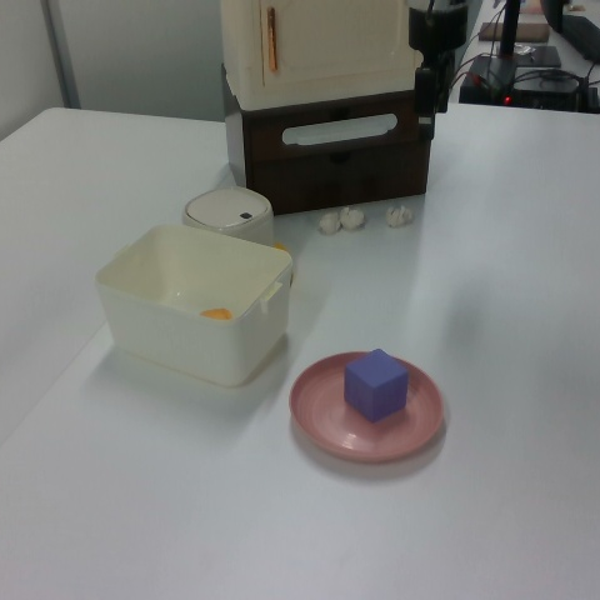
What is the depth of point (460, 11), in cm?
98.2
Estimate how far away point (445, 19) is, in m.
0.966
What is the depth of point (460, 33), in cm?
98.4
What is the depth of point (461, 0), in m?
0.941
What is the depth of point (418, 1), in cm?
96.0
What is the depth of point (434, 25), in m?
0.977
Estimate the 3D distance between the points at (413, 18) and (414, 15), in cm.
0.4
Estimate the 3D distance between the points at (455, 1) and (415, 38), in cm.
6.9
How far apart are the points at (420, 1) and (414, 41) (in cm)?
5.7
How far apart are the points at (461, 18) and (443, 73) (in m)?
0.073
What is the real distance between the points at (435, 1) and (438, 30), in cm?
3.9
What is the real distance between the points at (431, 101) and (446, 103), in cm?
12.6
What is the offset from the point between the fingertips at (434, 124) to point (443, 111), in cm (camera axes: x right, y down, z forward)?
2.0, -2.5, 2.9
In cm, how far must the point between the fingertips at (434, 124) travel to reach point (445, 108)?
4.4
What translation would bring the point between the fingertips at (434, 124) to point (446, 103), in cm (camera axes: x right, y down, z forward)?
2.3, -3.5, 1.9
